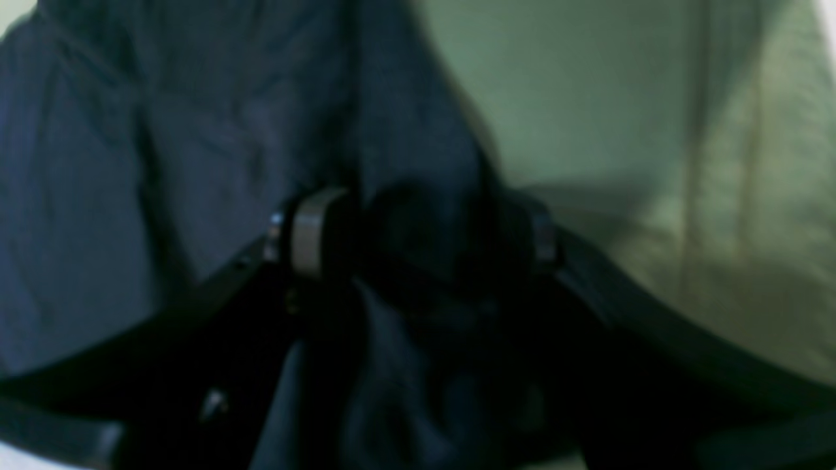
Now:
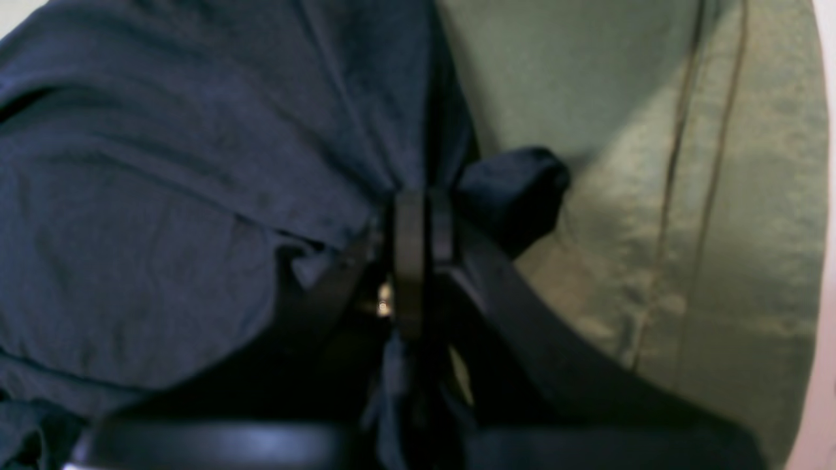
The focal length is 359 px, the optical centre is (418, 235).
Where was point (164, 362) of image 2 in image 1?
out of view
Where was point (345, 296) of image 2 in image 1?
on the gripper
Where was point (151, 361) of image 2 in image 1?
out of view
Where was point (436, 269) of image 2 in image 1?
on the gripper
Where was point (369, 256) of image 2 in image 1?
on the gripper
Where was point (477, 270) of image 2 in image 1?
on the gripper
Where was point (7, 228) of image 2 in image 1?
out of view
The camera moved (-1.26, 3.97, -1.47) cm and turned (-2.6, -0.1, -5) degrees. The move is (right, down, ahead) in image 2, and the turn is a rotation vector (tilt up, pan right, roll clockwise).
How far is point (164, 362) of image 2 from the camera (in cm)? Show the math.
Same point in image 1: out of view, so can't triangulate
Depth ≈ 16.8 cm
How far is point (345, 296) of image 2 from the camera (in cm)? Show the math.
Same point in image 1: it moves with the camera, so can't triangulate
Depth ≈ 7.3 cm
